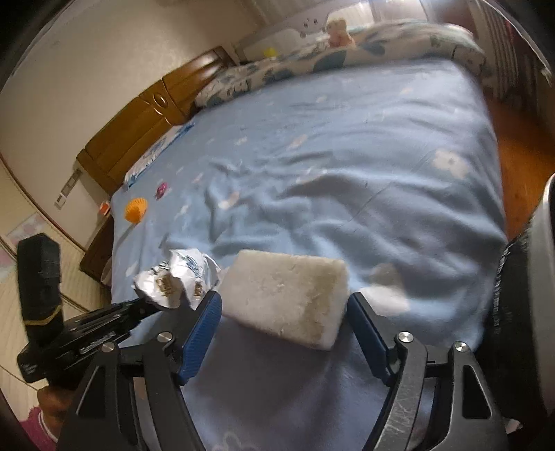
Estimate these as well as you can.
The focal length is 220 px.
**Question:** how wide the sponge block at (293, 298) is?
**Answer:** Around 4.9 centimetres across.

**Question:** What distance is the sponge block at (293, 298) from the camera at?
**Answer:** The sponge block at (293, 298) sits about 11.5 centimetres away.

